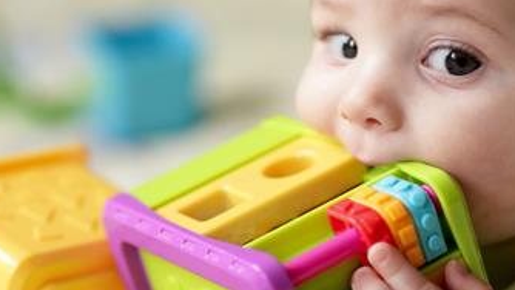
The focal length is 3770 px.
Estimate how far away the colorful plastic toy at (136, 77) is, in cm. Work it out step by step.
Edge pixels: (141, 16), (141, 140)
True size ≈ 6.2 cm
Size in the image = 140 - 16 = 124 px
Distance = focal length × true size / size in the image = 3770 × 6.2 / 124 = 188.5 cm
